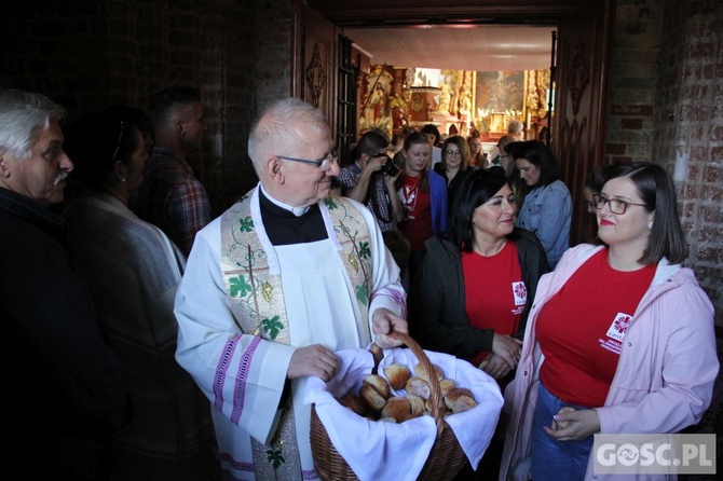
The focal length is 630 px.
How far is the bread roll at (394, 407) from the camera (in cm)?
169.3
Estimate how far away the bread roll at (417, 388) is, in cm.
175.9
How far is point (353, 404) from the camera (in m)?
1.72
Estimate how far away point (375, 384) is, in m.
1.80
